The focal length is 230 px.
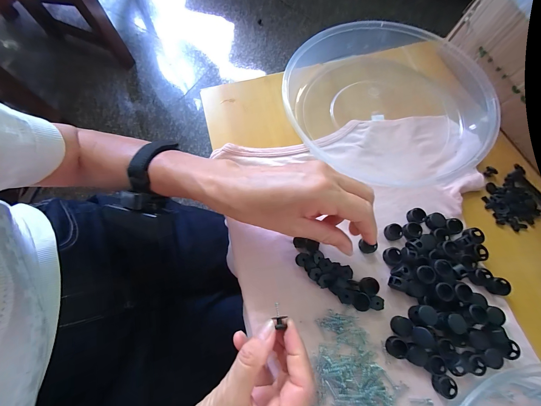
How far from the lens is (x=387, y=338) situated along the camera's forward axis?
0.730 ft

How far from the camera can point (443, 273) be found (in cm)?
22.4

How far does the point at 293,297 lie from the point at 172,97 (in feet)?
3.274

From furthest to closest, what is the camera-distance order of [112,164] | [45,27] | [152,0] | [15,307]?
[152,0] > [45,27] > [112,164] > [15,307]

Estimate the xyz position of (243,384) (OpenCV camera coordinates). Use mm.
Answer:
(-20, 131, 169)

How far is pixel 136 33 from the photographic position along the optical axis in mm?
1037

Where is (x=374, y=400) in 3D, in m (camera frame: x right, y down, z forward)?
(0.091, 0.172, 0.204)

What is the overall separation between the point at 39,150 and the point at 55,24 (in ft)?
3.995

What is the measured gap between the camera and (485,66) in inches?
11.00

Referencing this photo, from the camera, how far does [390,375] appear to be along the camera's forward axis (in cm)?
21.2

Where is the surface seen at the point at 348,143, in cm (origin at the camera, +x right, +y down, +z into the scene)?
(9.6, -7.3, 28.8)

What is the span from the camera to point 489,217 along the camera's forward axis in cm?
26.0

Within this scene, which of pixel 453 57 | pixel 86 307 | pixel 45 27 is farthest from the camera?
pixel 45 27

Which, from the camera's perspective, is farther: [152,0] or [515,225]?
[152,0]

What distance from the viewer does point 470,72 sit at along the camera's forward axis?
0.971 feet

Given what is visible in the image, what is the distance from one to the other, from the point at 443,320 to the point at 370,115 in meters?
0.239

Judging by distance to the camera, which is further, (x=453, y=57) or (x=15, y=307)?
(x=453, y=57)

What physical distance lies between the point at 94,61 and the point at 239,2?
74.0 cm

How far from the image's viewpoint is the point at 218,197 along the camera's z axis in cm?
19.0

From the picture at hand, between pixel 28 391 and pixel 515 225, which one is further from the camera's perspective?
pixel 515 225

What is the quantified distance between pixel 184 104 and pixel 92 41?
48.0 cm

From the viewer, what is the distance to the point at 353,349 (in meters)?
0.219

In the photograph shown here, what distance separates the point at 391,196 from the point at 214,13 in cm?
124.3
